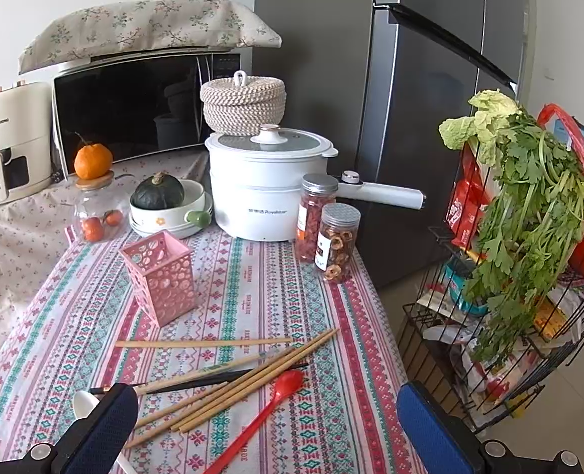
Prompt: Depth of point (113, 198) from the viewer?
Response: Approximately 545 millimetres.

Prompt: How much is the distance from point (113, 198) to point (7, 346)?
Response: ~348 millimetres

Prompt: How far does point (437, 107) lie from the point of view of this shot?
Response: 680 millimetres, roughly.

Prompt: Point (62, 392) is less than 100 millimetres from camera, true? (Y/N)
Response: N

Prompt: Quick one: point (460, 136) or point (225, 246), which is farther out from the camera?
Response: I'd go with point (225, 246).

Prompt: Report the depth value at point (7, 346).
Response: 295 millimetres from the camera.

Prompt: Report the depth value at point (451, 326).
Response: I'd estimate 477 millimetres.

Prompt: From point (437, 107), how far is point (451, 326)?
Response: Close to 535 millimetres.

